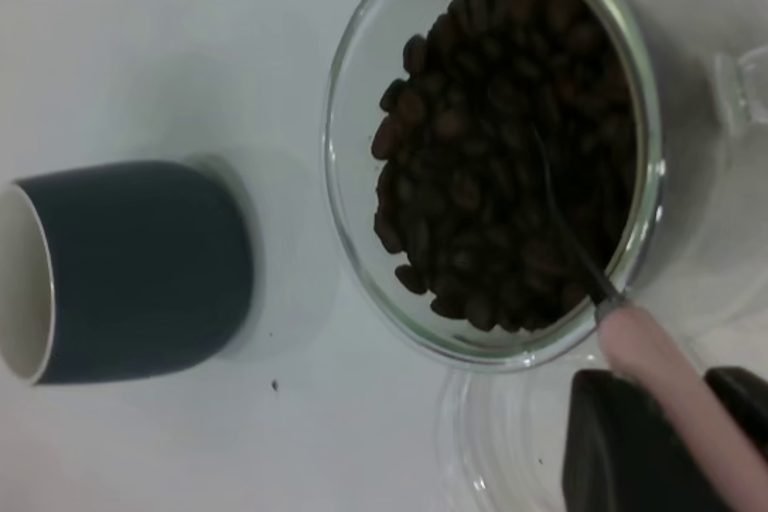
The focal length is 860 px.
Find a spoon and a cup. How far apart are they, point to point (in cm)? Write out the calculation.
Spoon: at (640, 350), depth ≈ 12.6 cm
Cup: at (119, 265), depth ≈ 31.6 cm
Offset across the image ≈ 12.1 cm
Depth offset = 31.6 − 12.6 = 19.0 cm
Straight-line distance = √(offset across the image² + depth offset²) = √(12.1² + 19.0²) = 22.5 cm
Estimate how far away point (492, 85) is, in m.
0.181
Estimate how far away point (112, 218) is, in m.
0.322
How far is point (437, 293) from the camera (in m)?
0.190
